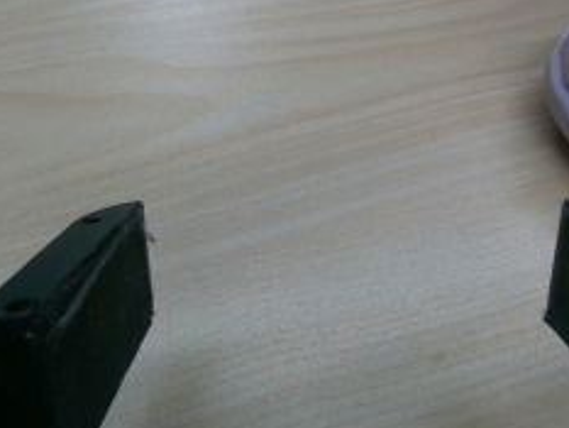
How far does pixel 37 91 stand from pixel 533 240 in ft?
0.491

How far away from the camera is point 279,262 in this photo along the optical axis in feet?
0.440

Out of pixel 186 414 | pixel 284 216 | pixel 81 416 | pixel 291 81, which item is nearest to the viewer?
pixel 81 416

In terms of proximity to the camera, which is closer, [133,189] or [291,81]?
[133,189]

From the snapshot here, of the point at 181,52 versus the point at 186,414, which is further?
the point at 181,52

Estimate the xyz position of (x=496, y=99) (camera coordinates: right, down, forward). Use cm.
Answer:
(6.9, -3.7, 16.7)

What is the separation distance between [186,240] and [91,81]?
0.213 ft

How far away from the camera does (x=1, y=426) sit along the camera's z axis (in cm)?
6.6

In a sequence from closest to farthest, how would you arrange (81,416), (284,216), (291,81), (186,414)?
(81,416) < (186,414) < (284,216) < (291,81)

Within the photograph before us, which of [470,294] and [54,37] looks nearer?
[470,294]

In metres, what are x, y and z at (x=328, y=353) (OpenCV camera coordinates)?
(0.010, 0.032, 0.123)

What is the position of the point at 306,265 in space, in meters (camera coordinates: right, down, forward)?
(0.006, 0.013, 0.134)

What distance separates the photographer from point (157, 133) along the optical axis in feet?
0.508

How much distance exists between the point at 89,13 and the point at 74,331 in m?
0.147

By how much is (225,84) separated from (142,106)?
0.086ft

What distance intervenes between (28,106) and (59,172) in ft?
0.091

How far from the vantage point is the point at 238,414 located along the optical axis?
116mm

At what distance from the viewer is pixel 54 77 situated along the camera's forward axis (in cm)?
16.5

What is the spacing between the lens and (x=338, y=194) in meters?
0.146

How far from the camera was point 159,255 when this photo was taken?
13.5cm

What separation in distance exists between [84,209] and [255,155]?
48mm

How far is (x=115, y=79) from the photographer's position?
0.543 ft

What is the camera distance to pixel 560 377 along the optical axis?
0.120 meters
